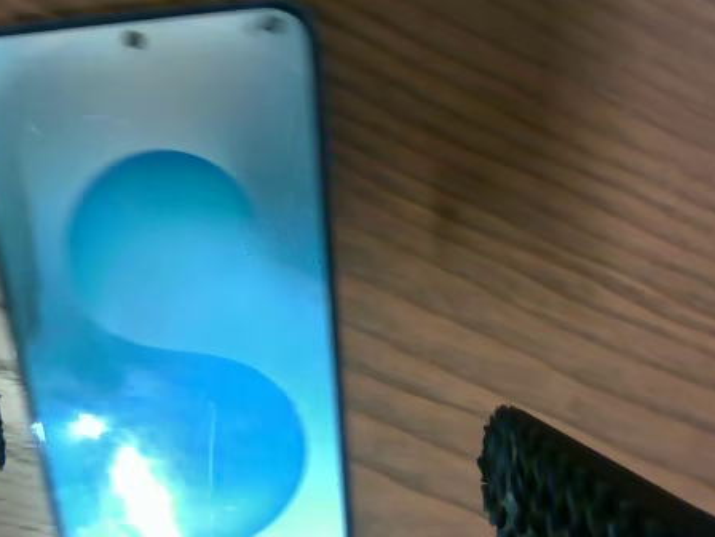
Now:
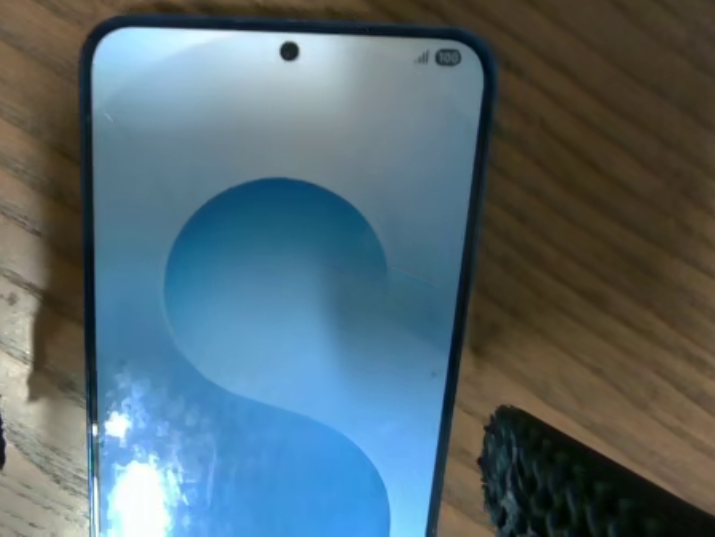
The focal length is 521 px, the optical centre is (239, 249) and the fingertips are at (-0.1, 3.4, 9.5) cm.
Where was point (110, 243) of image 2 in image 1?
[14, 233]
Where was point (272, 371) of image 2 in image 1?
[177, 322]
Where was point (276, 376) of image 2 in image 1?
[182, 326]
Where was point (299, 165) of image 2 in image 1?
[162, 136]
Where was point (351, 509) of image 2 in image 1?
[270, 431]
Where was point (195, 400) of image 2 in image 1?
[118, 360]
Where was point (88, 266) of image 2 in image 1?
out of view
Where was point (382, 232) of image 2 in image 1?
[244, 186]
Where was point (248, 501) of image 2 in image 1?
[185, 443]
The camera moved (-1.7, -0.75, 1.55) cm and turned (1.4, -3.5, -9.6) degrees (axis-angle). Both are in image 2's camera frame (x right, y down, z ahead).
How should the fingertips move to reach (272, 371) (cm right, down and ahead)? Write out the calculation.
In image 1: (177, 322)
Lens distortion: small
With the camera's turn undone = (177, 322) rotated by (-1.4, 3.5, 9.6) degrees = (196, 326)
Parallax in x = 196 - 272 = -76 px
Pixels from centre = 196 - 239 = -43 px
Depth = (focal length * move right - pixels from centre * move ahead) / parallax = (521 * (-1.7) - (-43) * 1.55) / (-76) = (-885.7 - (-66.65)) / (-76) = -819.05 / (-76) = 10.8 cm
Right of the camera = (x - centre x) * depth / focal length = (272 - 239) * 10.8 / 521 = 0.7 cm
Down from the camera = (y - centre y) * depth / focal length = (371 - 249) * 10.8 / 521 = 2.5 cm
From the fingertips = (right, down, depth) - fingertips = (0.7, 2.5, 10.8) - (-0.1, 3.4, 9.5) = (0.8, -0.9, 1.3) cm
Between the fingers? no
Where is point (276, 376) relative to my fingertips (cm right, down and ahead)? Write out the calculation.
In image 1: (182, 326)
Lens distortion: small
With the camera's turn undone = (182, 326) rotated by (-1.4, 3.5, 9.6) degrees = (201, 331)
Parallax in x = 201 - 276 = -75 px
Pixels from centre = 201 - 239 = -38 px
Depth = (focal length * move right - pixels from centre * move ahead) / parallax = (521 * (-1.7) - (-38) * 1.55) / (-75) = (-885.7 - (-58.9)) / (-75) = -826.8 / (-75) = 11.0 cm
Right of the camera = (x - centre x) * depth / focal length = (276 - 239) * 11.0 / 521 = 0.8 cm
Down from the camera = (y - centre y) * depth / focal length = (376 - 249) * 11.0 / 521 = 2.7 cm
From the fingertips = (right, down, depth) - fingertips = (0.8, 2.7, 11.0) - (-0.1, 3.4, 9.5) = (0.9, -0.7, 1.5) cm
Between the fingers? no
